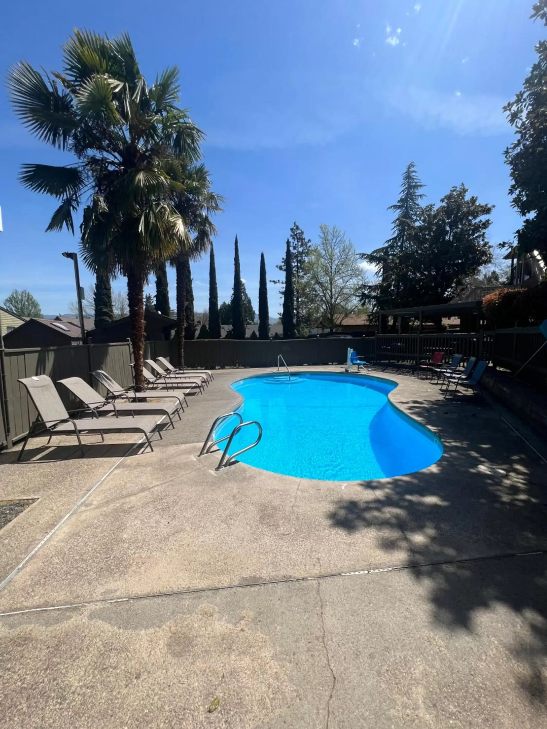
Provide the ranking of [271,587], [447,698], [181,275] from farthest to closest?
[181,275] > [271,587] > [447,698]

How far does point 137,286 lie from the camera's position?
350 inches

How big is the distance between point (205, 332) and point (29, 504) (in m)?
30.7

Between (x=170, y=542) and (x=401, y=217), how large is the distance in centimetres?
3395

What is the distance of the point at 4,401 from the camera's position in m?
5.20

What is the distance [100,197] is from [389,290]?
914 inches

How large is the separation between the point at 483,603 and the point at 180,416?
625cm

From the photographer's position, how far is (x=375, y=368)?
55.1 feet

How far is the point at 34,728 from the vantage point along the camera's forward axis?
152 centimetres

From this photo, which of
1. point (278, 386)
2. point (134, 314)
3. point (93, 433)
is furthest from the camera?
point (278, 386)

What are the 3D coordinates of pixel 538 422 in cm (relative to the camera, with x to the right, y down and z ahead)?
(478, 105, 624)

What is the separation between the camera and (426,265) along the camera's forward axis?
24.1m

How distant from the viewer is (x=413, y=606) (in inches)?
84.4

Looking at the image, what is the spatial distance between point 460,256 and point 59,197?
2329cm

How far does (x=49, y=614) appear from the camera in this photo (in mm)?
2154

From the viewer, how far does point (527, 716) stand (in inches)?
60.4

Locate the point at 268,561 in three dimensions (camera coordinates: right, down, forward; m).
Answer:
(-0.04, 1.48, 2.60)

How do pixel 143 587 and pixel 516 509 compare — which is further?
pixel 516 509

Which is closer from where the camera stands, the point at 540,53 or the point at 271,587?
the point at 271,587

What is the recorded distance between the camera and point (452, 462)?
15.2 feet

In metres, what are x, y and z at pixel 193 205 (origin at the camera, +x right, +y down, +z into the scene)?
(-3.46, -6.89, 15.03)

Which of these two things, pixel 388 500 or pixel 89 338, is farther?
pixel 89 338

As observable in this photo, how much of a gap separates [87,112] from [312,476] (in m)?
8.50
